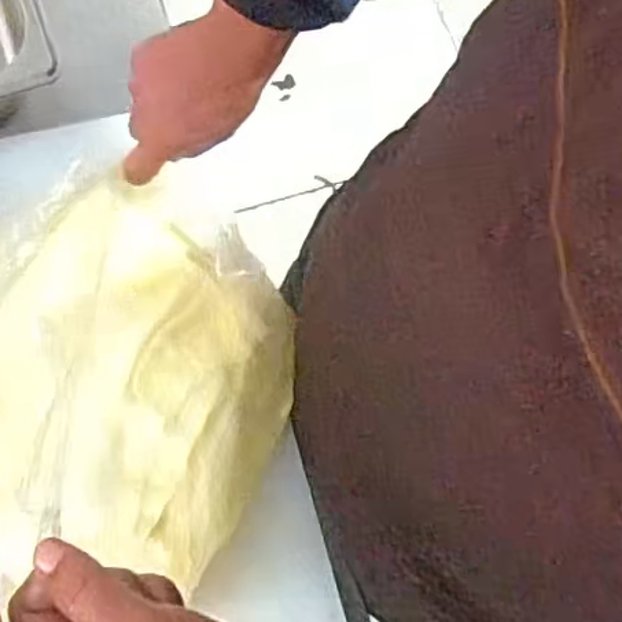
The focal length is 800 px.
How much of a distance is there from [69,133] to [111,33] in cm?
78.6

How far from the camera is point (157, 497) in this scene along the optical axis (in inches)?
21.42

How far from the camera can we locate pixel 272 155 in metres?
1.531

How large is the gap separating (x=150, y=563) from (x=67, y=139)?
333mm

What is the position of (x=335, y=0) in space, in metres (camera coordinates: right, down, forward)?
(0.015, -0.193, 0.488)

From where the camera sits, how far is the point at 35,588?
1.167 feet

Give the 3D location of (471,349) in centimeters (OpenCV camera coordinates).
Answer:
(10.1, 2.3, 54.6)

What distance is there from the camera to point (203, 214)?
144.7cm

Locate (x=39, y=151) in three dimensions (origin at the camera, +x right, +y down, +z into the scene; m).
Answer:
(-0.222, -0.130, 0.619)

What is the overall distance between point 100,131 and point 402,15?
1.045 meters

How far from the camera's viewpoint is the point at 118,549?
1.726 feet

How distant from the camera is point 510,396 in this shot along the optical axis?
1.764 ft

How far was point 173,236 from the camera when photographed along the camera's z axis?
59.6 cm

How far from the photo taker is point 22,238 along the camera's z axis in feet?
1.964

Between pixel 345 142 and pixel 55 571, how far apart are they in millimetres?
1323

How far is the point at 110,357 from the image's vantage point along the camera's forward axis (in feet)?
1.803

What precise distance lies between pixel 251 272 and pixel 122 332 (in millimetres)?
105

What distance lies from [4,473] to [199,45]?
0.308 m
